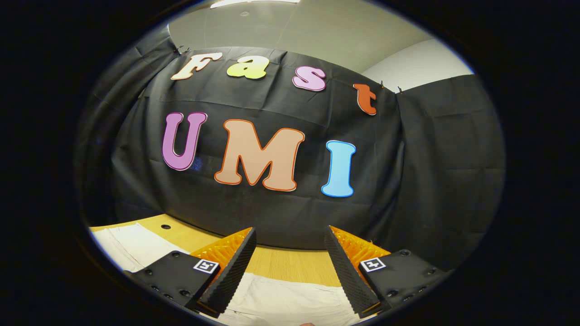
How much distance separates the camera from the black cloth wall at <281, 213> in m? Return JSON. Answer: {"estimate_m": 0.597}
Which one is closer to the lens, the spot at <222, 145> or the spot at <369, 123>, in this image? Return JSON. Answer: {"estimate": "spot at <222, 145>"}
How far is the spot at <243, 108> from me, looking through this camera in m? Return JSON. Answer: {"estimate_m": 0.586}
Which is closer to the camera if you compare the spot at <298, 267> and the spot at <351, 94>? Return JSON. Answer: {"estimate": "spot at <298, 267>"}
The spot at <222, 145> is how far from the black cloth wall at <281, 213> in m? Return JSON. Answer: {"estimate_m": 0.414}
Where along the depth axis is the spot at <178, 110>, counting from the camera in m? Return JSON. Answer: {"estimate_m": 0.510}
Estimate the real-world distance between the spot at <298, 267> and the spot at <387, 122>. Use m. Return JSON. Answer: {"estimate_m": 1.117}
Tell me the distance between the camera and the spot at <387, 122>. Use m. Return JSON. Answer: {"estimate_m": 0.832}
